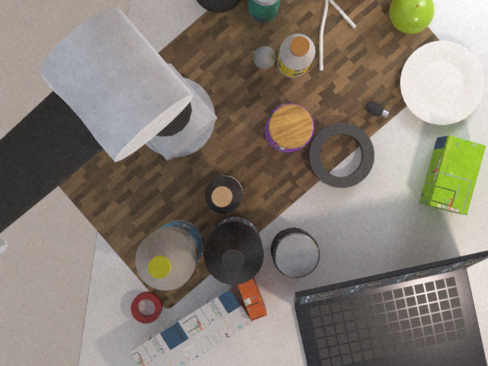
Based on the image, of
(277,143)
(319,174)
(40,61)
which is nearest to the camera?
(277,143)

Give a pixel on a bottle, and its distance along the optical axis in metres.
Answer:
(223, 194), 1.039 metres

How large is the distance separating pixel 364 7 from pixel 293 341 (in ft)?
1.999

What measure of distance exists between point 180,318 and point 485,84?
679 millimetres

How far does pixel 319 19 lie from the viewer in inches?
49.81

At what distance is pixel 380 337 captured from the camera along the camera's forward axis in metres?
1.262

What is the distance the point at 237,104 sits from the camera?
4.158 ft

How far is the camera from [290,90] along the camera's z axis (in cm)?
126.7

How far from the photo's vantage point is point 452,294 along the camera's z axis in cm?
126.0

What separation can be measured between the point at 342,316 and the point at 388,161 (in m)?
0.289

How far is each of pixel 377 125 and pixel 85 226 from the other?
42.50 inches

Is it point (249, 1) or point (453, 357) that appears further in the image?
point (453, 357)

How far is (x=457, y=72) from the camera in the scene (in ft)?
4.142

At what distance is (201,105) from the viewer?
3.691 feet

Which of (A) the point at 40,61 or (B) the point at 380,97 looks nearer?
(B) the point at 380,97

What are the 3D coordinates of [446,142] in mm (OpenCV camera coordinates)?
(341, -69, 1198)

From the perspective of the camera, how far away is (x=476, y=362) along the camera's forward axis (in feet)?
4.143

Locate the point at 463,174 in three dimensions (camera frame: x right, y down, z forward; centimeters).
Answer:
(36.8, -1.5, 119.4)
